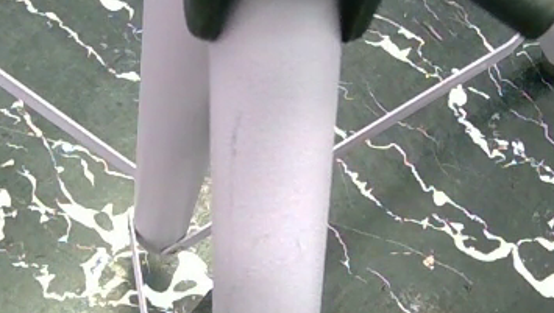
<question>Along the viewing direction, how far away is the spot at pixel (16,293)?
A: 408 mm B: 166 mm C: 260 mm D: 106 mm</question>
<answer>C</answer>
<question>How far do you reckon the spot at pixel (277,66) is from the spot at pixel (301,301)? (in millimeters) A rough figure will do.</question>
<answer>29 mm</answer>
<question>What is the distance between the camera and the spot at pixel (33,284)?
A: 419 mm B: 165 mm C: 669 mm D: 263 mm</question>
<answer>D</answer>
